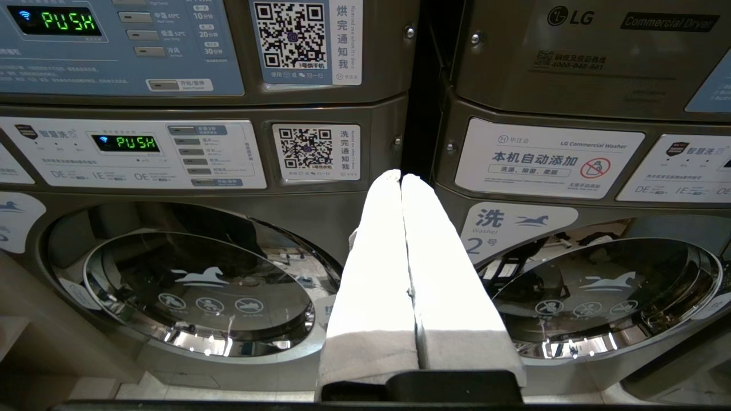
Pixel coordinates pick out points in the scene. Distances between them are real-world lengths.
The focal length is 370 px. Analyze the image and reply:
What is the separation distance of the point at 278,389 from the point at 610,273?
926 mm

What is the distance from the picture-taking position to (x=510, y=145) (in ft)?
1.427

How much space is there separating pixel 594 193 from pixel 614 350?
0.584 metres

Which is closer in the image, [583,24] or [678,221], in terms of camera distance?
[583,24]

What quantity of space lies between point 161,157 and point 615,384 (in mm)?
1387

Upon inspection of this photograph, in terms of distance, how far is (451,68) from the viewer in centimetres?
40.8

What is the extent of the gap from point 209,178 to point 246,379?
0.786 metres

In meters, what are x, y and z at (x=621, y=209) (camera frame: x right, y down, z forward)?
(0.339, 0.005, 0.501)

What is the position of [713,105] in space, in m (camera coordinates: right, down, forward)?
(0.350, -0.102, 0.382)

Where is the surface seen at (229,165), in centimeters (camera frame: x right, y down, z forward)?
(-16.7, -4.9, 45.0)

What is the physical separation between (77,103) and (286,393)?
3.272ft

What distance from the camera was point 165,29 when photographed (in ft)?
1.080

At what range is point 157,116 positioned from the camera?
15.66 inches

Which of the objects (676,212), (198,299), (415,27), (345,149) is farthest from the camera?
(198,299)

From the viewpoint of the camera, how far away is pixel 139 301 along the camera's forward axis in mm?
734

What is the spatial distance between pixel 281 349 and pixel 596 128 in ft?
2.350

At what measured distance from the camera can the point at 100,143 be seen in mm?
424

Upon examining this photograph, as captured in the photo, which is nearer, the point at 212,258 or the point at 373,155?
the point at 373,155

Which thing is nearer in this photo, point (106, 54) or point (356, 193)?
point (106, 54)

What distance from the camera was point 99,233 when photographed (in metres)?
0.573

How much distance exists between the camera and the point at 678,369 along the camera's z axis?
0.977 metres

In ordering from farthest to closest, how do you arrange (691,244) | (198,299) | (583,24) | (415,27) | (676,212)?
(198,299) → (691,244) → (676,212) → (415,27) → (583,24)

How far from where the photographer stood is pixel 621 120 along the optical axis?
399 mm
